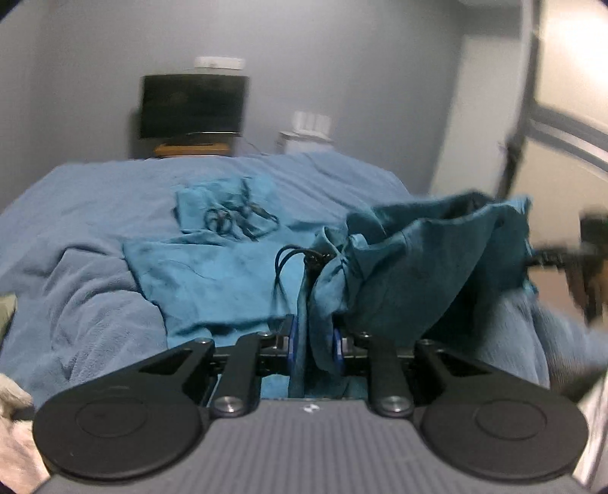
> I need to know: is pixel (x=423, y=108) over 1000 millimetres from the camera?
Yep
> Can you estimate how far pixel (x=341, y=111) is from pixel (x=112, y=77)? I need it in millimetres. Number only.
1916
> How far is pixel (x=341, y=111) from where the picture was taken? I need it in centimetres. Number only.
221.4
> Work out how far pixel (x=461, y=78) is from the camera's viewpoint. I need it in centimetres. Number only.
232.4
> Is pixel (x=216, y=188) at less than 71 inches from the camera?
Yep
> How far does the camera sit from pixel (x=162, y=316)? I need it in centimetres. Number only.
30.9
